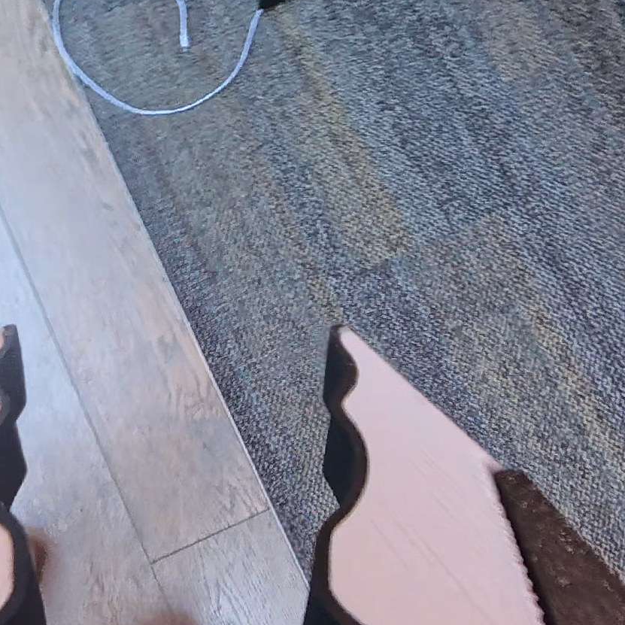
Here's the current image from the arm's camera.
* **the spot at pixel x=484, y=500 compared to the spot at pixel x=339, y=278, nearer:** The spot at pixel x=484, y=500
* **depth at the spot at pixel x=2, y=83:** 82.6 centimeters
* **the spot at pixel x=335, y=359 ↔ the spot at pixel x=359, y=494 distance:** 4.3 centimeters
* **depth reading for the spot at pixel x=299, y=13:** 94.2 centimeters
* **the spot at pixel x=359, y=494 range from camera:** 9.0 centimeters
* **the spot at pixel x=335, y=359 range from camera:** 13.0 centimeters
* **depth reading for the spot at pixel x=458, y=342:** 85.1 centimeters
